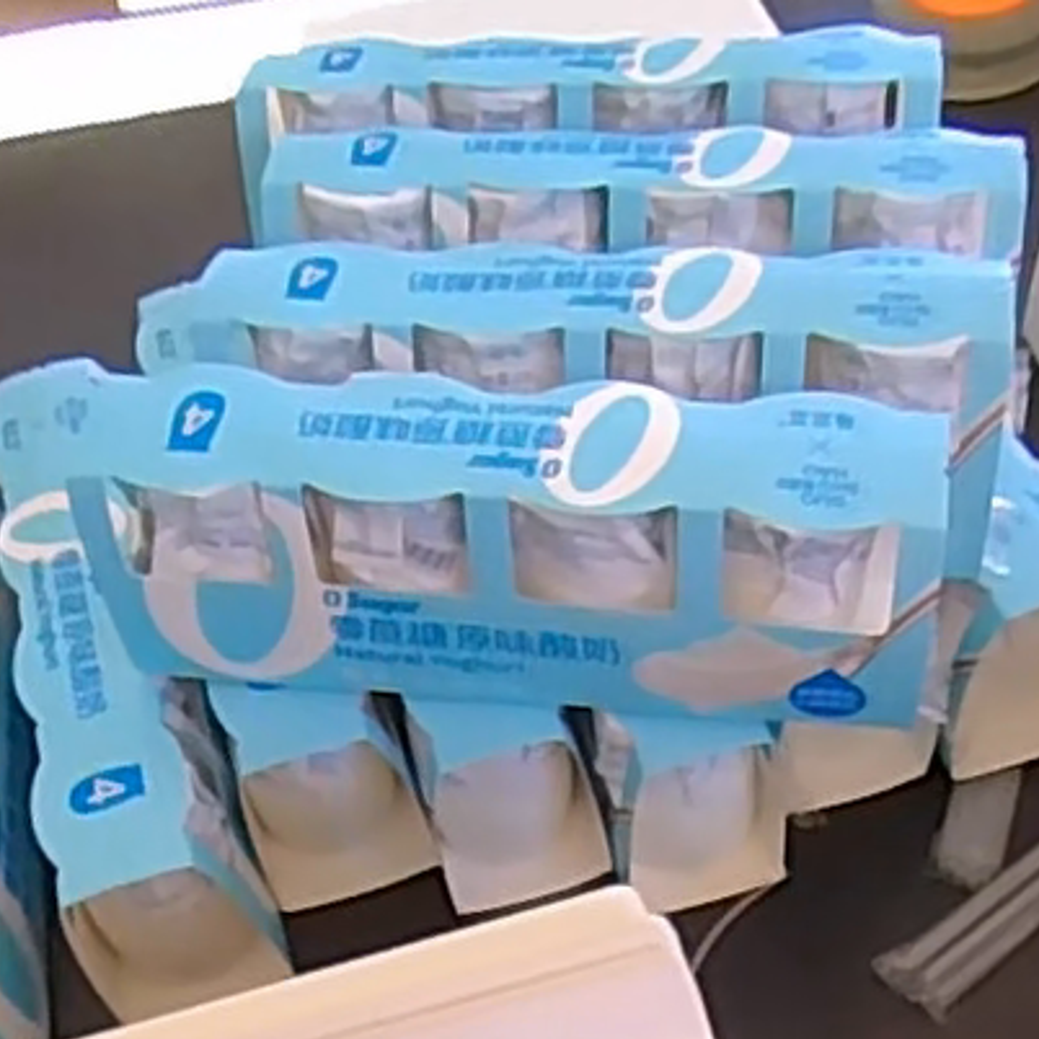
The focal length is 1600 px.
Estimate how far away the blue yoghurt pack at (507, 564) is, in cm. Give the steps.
Endpoints: (71, 503), (949, 547)
Physical size ≈ 29.0 cm
Size in pixels = √((949 - 71)² + (547 - 503)²) = 879 px
Depth = focal length · physical size / size in pixels = 1600 · 29.0 / 879 = 52.8 cm
